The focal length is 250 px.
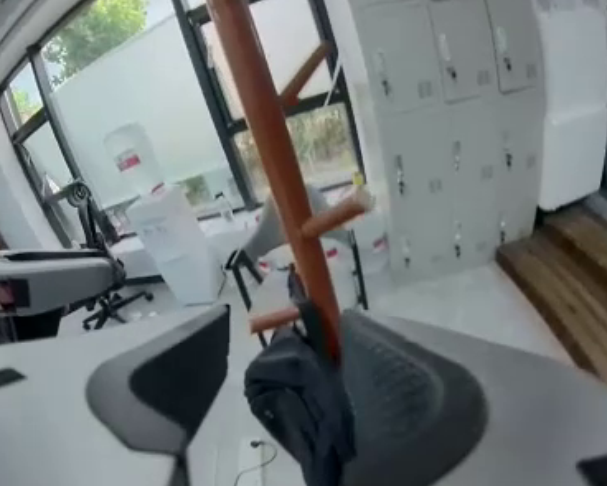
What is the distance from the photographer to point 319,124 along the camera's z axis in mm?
1674

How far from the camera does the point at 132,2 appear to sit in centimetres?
105.2

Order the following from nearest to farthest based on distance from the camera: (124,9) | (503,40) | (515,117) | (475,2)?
(475,2)
(503,40)
(515,117)
(124,9)

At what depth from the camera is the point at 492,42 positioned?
0.706 m

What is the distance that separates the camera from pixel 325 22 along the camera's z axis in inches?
46.70

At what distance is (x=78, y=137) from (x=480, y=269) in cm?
338.3

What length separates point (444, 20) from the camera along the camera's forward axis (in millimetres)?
680

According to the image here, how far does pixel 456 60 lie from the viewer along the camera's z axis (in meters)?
0.773

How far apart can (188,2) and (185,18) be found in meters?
0.157

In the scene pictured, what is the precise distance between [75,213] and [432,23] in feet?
11.991

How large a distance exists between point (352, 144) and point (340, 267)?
3.401ft

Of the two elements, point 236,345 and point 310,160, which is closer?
point 236,345

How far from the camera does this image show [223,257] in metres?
1.908

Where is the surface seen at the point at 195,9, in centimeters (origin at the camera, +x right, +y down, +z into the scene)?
(-73.1, -154.1, 111.0)

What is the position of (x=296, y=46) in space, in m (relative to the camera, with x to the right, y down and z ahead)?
(-0.036, -1.289, 1.318)

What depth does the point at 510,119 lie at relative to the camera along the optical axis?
2.945ft

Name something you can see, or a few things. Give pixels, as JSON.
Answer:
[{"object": "backpack", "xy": [302, 414]}]

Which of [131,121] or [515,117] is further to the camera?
[131,121]
